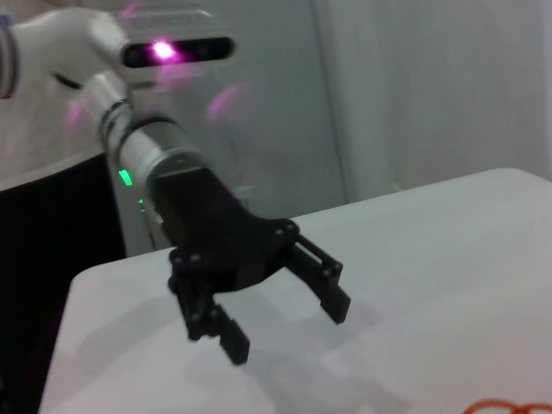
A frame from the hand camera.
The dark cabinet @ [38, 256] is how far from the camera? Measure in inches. 47.1 in.
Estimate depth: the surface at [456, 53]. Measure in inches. The surface at [456, 53] sits about 40.5 in away.
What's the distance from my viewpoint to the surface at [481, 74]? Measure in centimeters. I'd estimate 97.1 cm.
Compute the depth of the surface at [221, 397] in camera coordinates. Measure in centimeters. 46.9 cm, roughly.
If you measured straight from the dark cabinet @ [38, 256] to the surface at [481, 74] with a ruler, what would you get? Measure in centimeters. Roughly 88.7 cm in a straight line.
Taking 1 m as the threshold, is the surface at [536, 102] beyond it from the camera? No.
